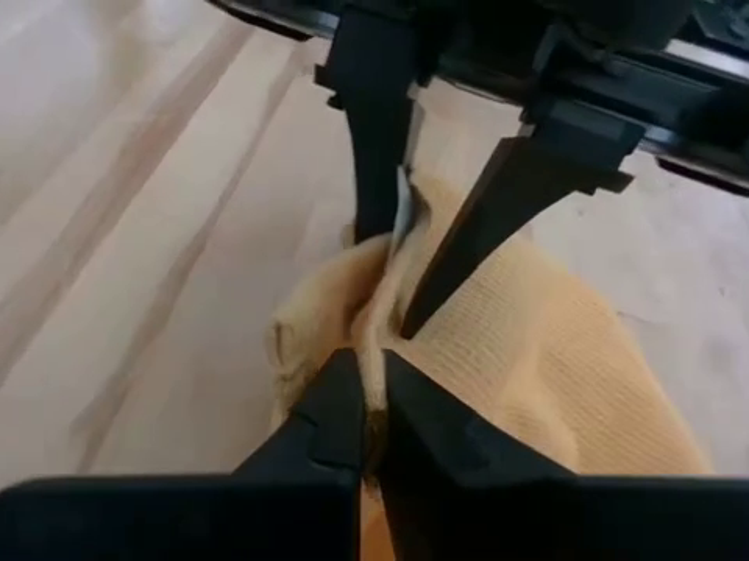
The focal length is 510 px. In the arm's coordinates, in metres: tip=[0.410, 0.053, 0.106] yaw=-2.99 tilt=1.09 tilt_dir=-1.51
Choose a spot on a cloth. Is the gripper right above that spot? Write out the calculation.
Cloth: at (525, 345)
Spot straight below the gripper: (294, 520)
Gap right in the image ≈ 0.097 m
Gap up in the image ≈ 0.071 m
Image right, in the arm's axes = (cos(yaw), sin(yaw)) = (cos(-2.99), sin(-2.99)) = (-0.989, -0.151)
Image up, in the arm's axes = (-sin(yaw), cos(yaw)) = (0.151, -0.989)
Move = gap right × image right + gap up × image up = 0.097 × (-0.989, -0.151) + 0.071 × (0.151, -0.989) = (-0.085, -0.085) m
New position = tip + move = (0.410, 0.053) + (-0.085, -0.085) = (0.325, -0.032) m
Distance to move = √((-0.085)² + (-0.085)²) = 0.120 m
Lined up (within 0.02 m)? 0.120 ≥ 0.02, so no
